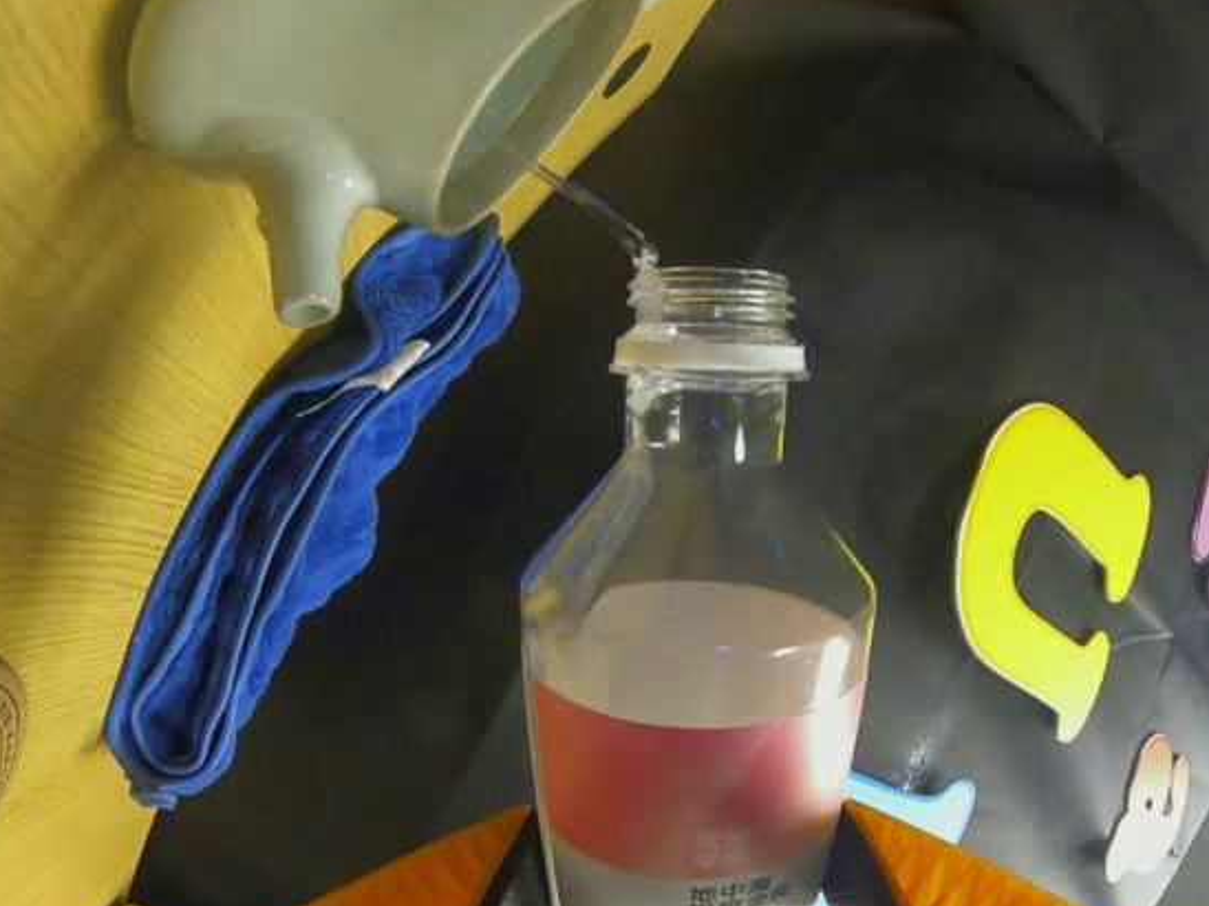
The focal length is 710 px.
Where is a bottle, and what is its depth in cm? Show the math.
Location: (693, 583)
Edge pixels: (524, 648), (865, 671)
Apparent size = √((865 − 524)² + (671 − 648)²) = 342 px
Physical size ≈ 5.3 cm
Distance from the camera = focal length × physical size / apparent size = 710 × 5.3 / 342 = 11.0 cm
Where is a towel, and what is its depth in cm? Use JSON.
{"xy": [272, 545], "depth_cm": 25.6}
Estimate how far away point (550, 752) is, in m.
0.108
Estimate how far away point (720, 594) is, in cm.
10.0
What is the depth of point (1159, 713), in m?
0.773
